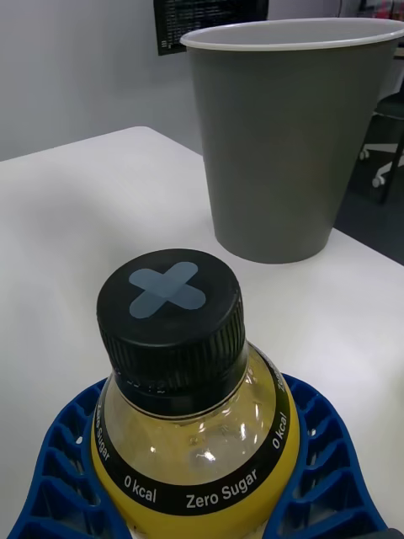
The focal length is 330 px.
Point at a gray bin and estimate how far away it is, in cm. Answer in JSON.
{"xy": [282, 130], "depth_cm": 28.8}
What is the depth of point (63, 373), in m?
0.308
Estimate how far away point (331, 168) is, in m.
0.323
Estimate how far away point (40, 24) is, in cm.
129.0
